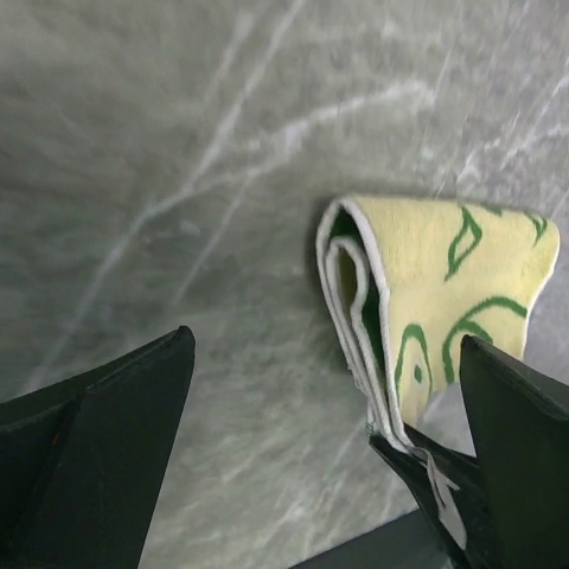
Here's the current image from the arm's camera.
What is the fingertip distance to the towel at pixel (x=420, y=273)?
Looks like 11.3 centimeters.
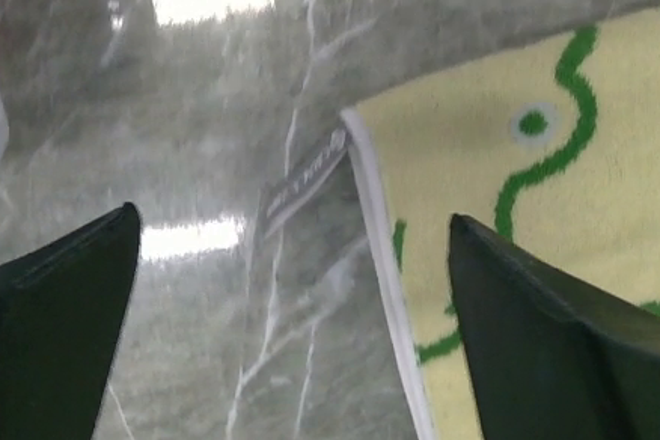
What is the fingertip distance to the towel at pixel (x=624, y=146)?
Looks like 16.6 centimeters.
